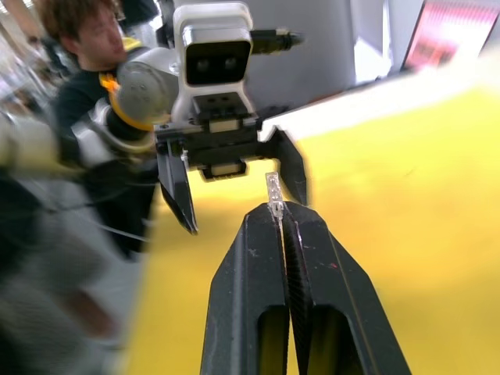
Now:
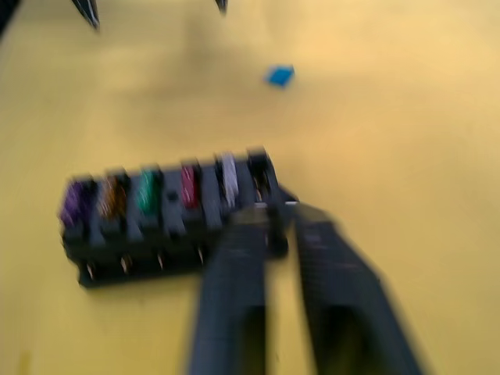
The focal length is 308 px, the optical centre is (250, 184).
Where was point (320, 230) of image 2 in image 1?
on the gripper
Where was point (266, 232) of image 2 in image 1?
on the gripper
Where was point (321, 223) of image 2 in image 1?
on the gripper
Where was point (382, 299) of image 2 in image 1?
on the gripper
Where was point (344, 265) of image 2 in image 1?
on the gripper
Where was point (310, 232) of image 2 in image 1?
on the gripper
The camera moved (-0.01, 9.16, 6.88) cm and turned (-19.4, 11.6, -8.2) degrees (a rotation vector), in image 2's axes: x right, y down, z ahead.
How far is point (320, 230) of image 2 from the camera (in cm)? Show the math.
Same point in image 1: it moves with the camera, so can't triangulate
Depth by eye ≈ 7.8 cm
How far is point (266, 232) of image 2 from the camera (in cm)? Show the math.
Same point in image 1: it moves with the camera, so can't triangulate
Depth by eye ≈ 7.8 cm
